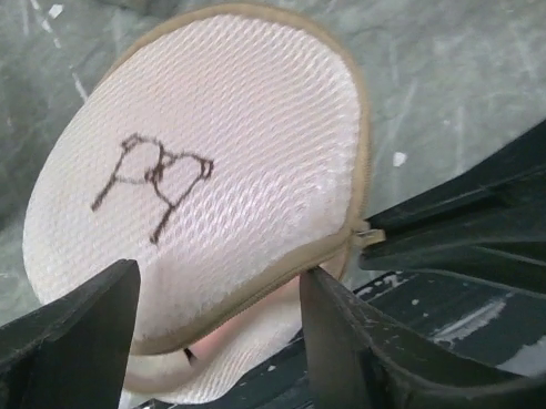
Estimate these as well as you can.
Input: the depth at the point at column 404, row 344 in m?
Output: 0.084 m
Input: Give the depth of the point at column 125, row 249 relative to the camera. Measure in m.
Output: 0.184 m
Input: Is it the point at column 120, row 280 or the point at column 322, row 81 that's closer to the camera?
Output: the point at column 120, row 280
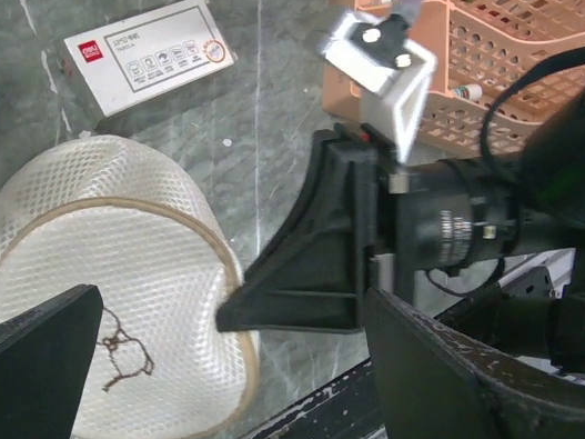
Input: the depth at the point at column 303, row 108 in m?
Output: 0.440 m
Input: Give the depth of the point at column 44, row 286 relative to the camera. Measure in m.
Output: 0.256 m
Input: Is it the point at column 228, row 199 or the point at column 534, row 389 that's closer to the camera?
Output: the point at column 534, row 389
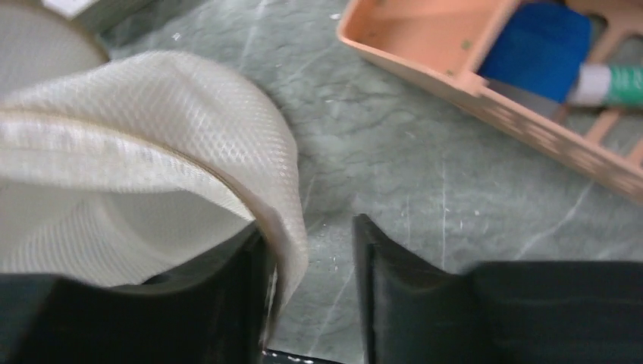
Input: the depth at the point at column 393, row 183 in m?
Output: 0.217 m
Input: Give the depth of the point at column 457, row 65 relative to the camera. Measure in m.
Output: 0.191 m
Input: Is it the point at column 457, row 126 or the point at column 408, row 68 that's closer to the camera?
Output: the point at column 408, row 68
